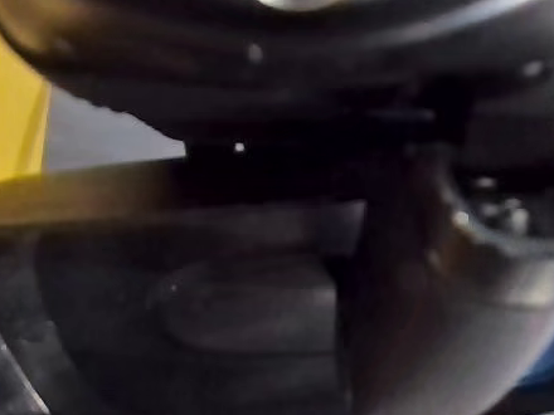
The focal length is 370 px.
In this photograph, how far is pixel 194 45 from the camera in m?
0.05

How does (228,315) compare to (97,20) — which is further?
(228,315)

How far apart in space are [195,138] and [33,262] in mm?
60

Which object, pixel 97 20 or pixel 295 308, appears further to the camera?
pixel 295 308

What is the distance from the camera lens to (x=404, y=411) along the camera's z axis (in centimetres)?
6.3

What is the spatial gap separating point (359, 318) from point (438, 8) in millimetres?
47

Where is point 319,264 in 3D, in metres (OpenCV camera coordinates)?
(0.011, 0.015, 0.094)

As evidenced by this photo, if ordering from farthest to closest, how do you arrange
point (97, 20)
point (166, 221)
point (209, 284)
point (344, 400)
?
1. point (344, 400)
2. point (209, 284)
3. point (166, 221)
4. point (97, 20)

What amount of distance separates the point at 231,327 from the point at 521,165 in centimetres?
8.5

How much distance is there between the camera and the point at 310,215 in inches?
3.28

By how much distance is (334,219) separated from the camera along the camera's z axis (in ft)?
0.28

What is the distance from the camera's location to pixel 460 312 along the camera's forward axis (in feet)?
0.16

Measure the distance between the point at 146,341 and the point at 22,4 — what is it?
0.303 ft

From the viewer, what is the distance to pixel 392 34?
0.04 m

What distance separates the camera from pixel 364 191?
0.07 m

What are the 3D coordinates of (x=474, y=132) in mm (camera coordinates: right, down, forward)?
(26, -9, 50)

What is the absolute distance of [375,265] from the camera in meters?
0.06

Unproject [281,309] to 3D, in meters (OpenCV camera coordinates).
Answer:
(0.001, 0.030, 0.105)

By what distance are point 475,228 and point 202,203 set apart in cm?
4.8

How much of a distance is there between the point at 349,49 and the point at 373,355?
48mm

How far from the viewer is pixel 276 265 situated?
9.4cm

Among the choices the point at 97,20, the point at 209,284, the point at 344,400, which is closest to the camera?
the point at 97,20

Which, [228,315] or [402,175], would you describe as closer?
[402,175]
